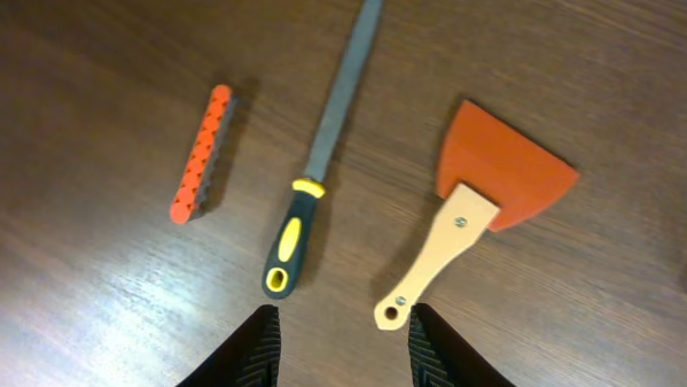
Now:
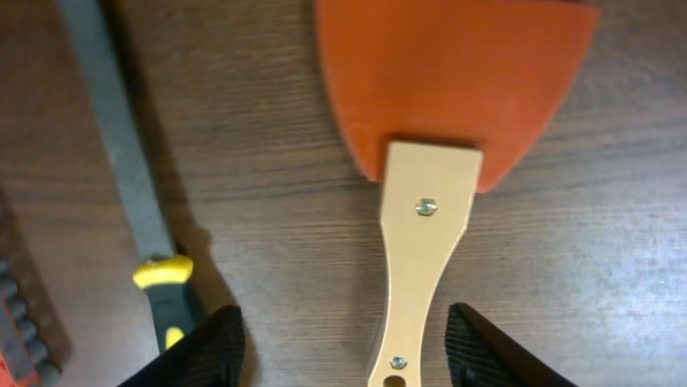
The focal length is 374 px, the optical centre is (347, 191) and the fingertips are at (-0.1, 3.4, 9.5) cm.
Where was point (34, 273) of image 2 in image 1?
[233, 155]
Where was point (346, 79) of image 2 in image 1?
[455, 146]
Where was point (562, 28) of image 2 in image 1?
[560, 174]
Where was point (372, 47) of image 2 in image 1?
[474, 138]
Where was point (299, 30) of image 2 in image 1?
[444, 114]
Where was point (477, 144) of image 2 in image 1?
[500, 204]
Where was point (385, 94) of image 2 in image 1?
[469, 161]
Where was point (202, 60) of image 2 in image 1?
[392, 101]
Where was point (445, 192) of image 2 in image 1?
[473, 219]
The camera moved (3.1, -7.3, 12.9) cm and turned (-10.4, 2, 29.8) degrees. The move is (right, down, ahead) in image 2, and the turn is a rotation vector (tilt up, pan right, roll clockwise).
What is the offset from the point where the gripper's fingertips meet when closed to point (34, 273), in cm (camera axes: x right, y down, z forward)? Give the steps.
Match in image 1: (233, 155)
Lens distortion: small
With the camera's turn undone = (233, 155) rotated by (10.4, -2, -29.8) degrees = (196, 155)
Shift in x = 196 - 34 = 162 px
Pixels from centre = 196 - 347 = -151 px
Depth = (focal length * move right - pixels from centre * move ahead) / shift = (374 * 3.1 - (-151) * 12.9) / 162 = (1159.4 - (-1947.9)) / 162 = 3107.3 / 162 = 19.2 cm
Right of the camera ≈ -16.3 cm
Down from the camera ≈ 4.3 cm
Offset = (right, down, depth) - fingertips = (-16.3, 4.3, 19.2) - (-0.1, 3.4, 9.5) = (-16.2, 0.9, 9.7) cm
Between the fingers? no
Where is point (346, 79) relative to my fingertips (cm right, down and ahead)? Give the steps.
Match in image 1: (455, 146)
Lens distortion: small
With the camera's turn undone = (455, 146) rotated by (10.4, -2, -29.8) degrees = (391, 31)
Shift in y = 31 - 79 = -48 px
Pixels from centre = 31 - 191 = -160 px
Depth = (focal length * move down - pixels from centre * move ahead) / shift = (374 * (-7.3) - (-160) * 12.9) / (-48) = (-2730.2 - (-2064)) / (-48) = -666.2 / (-48) = 13.9 cm
Right of the camera = (x - centre x) * depth / focal length = (346 - 347) * 13.9 / 374 = 0.0 cm
Down from the camera = (y - centre y) * depth / focal length = (79 - 191) * 13.9 / 374 = -4.2 cm
Offset = (right, down, depth) - fingertips = (0.0, -4.2, 13.9) - (-0.1, 3.4, 9.5) = (0.1, -7.6, 4.4) cm
Between the fingers? no
